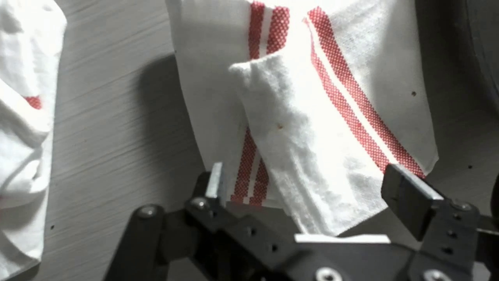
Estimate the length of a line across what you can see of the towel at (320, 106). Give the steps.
Real size ≈ 17.0 cm
Edge pixels: (192, 126), (424, 90)
Size in the image = sqrt((424 - 192)^2 + (126 - 90)^2) = 235 px
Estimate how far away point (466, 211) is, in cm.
11.4
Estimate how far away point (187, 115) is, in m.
0.23
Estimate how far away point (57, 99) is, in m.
0.22
